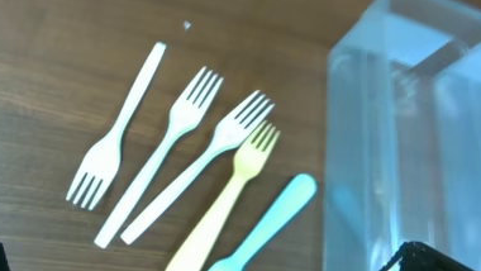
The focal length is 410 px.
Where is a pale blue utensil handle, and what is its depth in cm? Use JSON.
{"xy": [299, 191], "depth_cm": 35.4}
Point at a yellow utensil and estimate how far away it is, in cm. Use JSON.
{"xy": [189, 258], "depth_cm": 30.2}
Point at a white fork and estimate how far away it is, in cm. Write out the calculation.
Location: (193, 104)
Edge pixels: (98, 244), (213, 73)
Span in the image = sqrt((213 - 98)^2 + (244 - 73)^2) = 206 px
Actual span ≈ 17.9 cm
Distance = focal length * actual span / span in the image = 410 * 17.9 / 206 = 35.6 cm
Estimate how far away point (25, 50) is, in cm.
34.0
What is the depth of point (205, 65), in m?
0.386
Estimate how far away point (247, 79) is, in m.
0.394
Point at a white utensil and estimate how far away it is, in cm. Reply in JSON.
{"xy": [96, 172], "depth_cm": 31.3}
